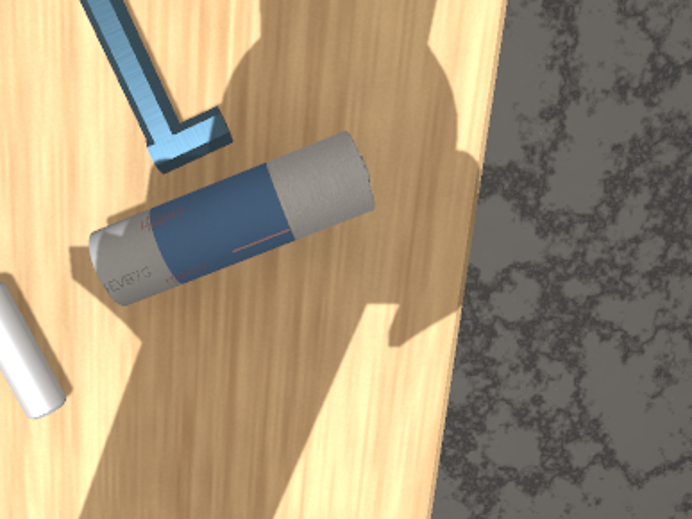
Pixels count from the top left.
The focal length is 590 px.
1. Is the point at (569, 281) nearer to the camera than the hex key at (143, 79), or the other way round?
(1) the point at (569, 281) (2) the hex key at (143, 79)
(2) the hex key at (143, 79)
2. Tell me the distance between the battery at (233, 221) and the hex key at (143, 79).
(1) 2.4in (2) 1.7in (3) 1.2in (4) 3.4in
(2) 1.7in
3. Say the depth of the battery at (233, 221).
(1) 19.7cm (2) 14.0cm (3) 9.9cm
(2) 14.0cm
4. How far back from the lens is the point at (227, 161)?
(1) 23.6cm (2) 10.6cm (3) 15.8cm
(3) 15.8cm
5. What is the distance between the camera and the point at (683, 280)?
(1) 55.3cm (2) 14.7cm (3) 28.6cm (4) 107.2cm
(4) 107.2cm
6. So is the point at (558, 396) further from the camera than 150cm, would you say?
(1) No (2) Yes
(1) No
